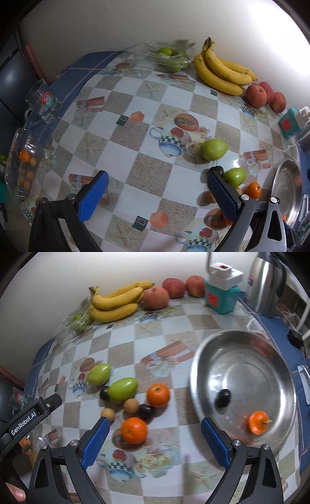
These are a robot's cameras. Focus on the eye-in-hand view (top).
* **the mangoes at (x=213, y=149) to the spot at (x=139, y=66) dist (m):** 0.331
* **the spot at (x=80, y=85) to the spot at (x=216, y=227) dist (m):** 0.517
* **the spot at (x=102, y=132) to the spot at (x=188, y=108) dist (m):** 0.195
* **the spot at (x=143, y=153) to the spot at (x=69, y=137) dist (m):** 0.186
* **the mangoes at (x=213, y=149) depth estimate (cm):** 18.2
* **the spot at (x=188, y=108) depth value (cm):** 25.6
